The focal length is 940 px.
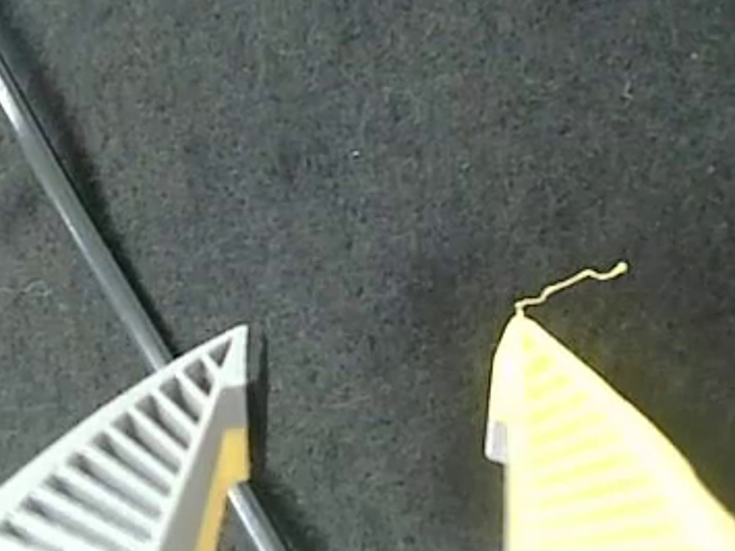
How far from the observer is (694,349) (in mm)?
138

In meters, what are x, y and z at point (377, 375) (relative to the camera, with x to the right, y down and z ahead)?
(0.002, 0.016, 0.151)

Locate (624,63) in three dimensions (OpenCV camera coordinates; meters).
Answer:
(0.039, -0.032, 0.144)

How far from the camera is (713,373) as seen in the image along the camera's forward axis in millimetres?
137

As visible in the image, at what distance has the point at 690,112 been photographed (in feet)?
0.462

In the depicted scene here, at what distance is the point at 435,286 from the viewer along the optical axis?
5.90 inches

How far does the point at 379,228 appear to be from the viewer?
0.503ft

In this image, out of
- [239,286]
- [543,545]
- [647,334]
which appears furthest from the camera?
[239,286]

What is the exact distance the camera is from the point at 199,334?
161mm

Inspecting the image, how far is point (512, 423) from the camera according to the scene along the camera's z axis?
0.112 meters

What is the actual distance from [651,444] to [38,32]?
0.137 metres

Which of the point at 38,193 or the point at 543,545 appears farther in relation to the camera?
the point at 38,193

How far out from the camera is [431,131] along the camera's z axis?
0.500ft

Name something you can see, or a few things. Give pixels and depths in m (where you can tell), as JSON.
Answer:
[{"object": "thin dark cable", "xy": [59, 204]}, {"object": "pale grey ribbed wedge", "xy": [127, 494], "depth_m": 0.097}]

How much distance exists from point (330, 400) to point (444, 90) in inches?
2.11

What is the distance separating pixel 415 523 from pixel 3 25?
0.404ft

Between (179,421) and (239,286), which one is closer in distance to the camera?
(179,421)

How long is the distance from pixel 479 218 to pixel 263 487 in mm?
56
